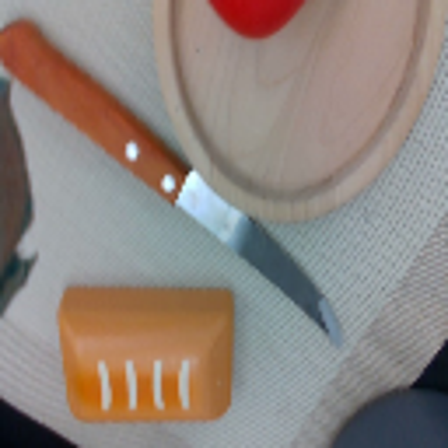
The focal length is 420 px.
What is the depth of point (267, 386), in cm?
24.9
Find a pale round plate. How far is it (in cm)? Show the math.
Position in the image: (295, 124)
Opposite edges: (169, 110), (418, 110)
Size in the image = 418 - 169 = 249 px
Physical size ≈ 11.0 cm
Depth = focal length · physical size / size in the image = 420 · 11.0 / 249 = 18.6 cm
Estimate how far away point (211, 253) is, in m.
0.225
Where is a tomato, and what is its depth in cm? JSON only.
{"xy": [260, 19], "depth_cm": 14.6}
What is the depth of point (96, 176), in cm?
21.5
